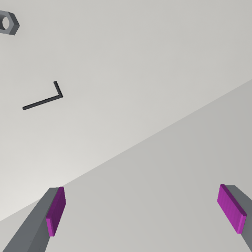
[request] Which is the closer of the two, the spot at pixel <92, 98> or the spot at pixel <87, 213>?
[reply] spot at pixel <92, 98>
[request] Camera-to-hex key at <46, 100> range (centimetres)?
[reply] 22
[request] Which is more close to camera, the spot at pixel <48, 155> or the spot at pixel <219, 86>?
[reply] spot at pixel <219, 86>
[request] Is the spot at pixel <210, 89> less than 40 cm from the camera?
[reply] Yes.
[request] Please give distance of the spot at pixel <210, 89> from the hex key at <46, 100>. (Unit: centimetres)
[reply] 17
